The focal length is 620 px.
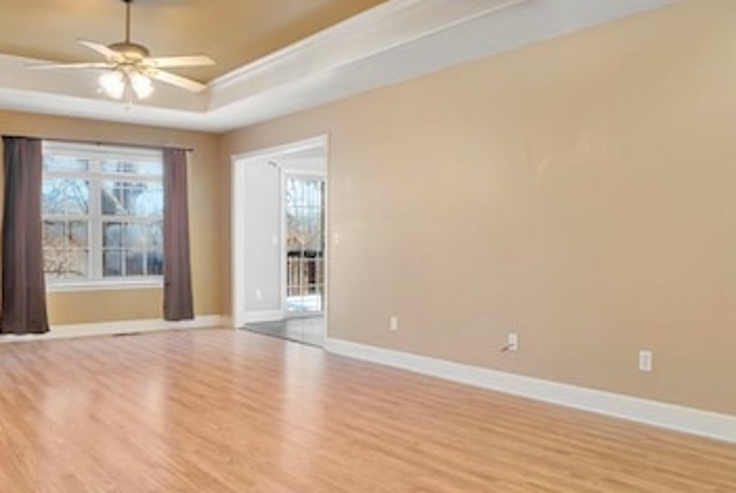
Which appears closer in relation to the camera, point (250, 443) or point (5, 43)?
point (250, 443)

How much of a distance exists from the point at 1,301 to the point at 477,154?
5.50 m

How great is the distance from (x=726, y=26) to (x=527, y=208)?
1.67 m

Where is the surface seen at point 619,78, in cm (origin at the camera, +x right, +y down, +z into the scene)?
(166, -112, 436)

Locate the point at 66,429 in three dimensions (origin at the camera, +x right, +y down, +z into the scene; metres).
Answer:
(-1.89, 1.14, 3.68)

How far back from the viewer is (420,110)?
571 cm

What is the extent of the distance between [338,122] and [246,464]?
4214 mm

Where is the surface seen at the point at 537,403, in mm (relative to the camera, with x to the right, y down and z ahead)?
(1209, 1147, 4650)

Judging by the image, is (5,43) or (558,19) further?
(5,43)

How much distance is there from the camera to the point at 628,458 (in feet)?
11.5

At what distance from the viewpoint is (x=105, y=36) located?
521cm

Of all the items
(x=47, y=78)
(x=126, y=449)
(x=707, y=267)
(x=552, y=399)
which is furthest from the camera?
(x=47, y=78)

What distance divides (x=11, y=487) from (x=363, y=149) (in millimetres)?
4417

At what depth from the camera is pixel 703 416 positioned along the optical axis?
3.97 m

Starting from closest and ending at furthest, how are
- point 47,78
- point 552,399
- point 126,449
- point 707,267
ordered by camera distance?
point 126,449
point 707,267
point 552,399
point 47,78

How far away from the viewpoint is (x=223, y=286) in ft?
27.9

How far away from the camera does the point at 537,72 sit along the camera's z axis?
4.81 meters

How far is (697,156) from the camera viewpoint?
402 cm

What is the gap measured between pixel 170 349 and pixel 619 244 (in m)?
4.57

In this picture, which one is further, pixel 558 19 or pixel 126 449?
pixel 558 19

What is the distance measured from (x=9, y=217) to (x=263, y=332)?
130 inches

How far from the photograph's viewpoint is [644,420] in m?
4.20

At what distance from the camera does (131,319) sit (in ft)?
25.6
